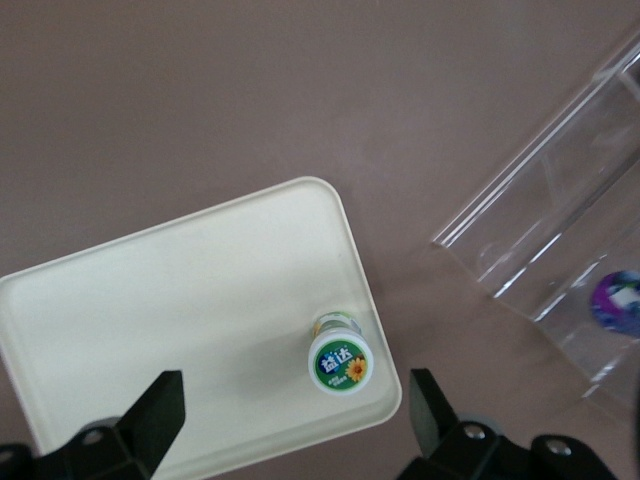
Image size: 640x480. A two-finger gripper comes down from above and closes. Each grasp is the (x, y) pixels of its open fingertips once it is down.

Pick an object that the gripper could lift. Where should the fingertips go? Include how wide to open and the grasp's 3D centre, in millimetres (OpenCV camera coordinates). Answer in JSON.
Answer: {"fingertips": [[298, 357], [380, 348]], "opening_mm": 77, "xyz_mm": [14, 104, 358]}

